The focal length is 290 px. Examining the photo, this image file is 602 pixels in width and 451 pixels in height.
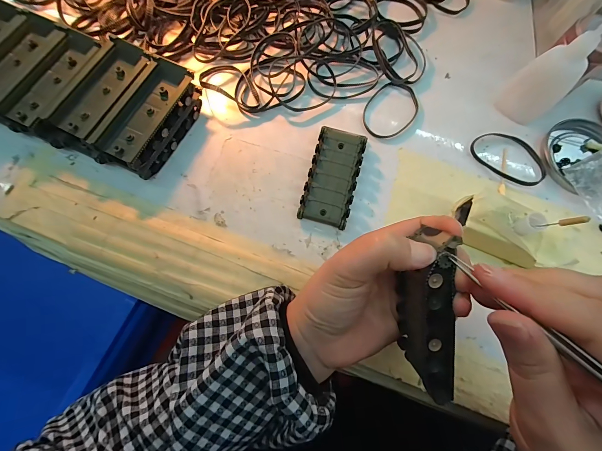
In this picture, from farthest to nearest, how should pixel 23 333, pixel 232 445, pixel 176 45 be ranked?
pixel 23 333, pixel 176 45, pixel 232 445

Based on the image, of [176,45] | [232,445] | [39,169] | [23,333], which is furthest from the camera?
[23,333]

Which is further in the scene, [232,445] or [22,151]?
[22,151]

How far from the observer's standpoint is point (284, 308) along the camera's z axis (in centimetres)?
19.5

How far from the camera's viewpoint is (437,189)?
267mm

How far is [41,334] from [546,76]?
124.0cm

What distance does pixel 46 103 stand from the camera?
0.25 meters

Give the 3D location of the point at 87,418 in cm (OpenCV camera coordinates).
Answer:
(-14.8, 13.4, 20.0)

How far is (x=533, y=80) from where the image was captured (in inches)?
10.21

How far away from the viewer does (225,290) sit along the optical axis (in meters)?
0.23

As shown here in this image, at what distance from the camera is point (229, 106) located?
0.934ft

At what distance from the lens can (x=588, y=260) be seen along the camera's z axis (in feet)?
0.82

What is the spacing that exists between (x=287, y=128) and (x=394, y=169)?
110mm

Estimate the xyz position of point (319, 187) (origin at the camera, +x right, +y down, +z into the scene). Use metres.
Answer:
(0.016, -0.032, 0.250)

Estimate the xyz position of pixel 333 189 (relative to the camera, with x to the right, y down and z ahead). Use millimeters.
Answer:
(28, -32, 250)

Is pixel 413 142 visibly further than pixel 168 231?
Yes

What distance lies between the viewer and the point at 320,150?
0.26m

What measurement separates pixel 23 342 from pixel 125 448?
0.90 meters

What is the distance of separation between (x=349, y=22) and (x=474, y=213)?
0.793ft

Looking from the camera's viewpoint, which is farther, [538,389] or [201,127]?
[201,127]

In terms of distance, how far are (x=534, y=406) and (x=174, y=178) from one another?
283 mm

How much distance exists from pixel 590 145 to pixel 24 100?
1.722 ft

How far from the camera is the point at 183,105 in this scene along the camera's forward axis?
25.9 cm
